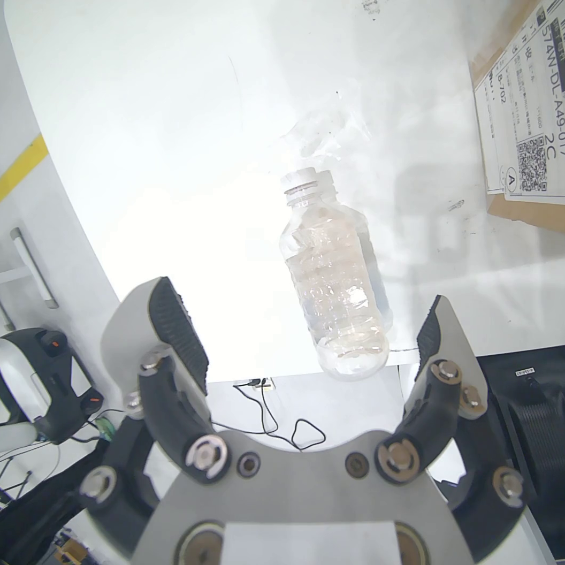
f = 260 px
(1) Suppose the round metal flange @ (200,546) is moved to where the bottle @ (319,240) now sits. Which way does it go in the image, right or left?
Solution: right
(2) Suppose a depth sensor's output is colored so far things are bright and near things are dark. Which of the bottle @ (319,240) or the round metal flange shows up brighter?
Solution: the bottle
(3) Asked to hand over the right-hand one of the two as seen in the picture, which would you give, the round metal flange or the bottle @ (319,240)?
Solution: the bottle
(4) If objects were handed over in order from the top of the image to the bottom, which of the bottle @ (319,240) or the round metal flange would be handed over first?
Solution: the bottle
